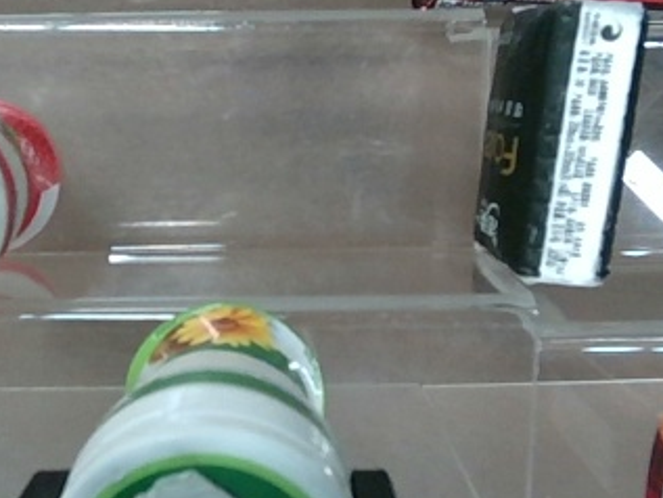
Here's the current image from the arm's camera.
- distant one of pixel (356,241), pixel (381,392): pixel (356,241)
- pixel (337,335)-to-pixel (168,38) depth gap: 10 cm
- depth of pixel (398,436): 24 cm
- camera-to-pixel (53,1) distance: 33 cm
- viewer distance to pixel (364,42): 34 cm
